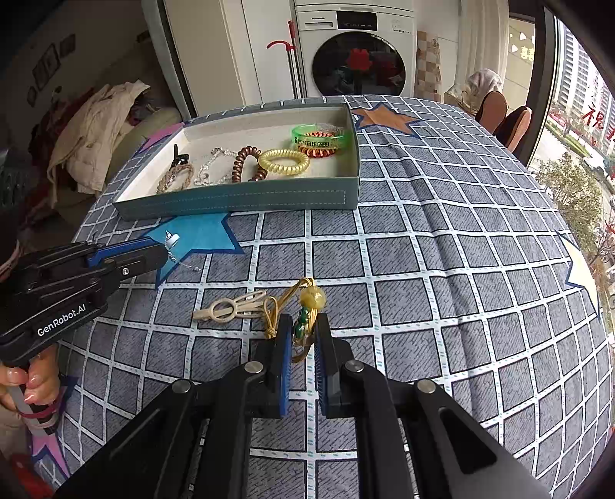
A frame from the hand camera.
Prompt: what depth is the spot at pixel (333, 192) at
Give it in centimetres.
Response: 19.1 cm

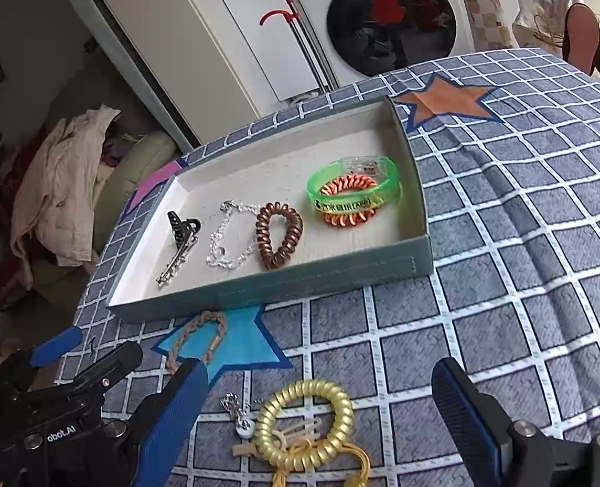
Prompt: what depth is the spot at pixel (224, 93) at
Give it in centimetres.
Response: 100.5 cm

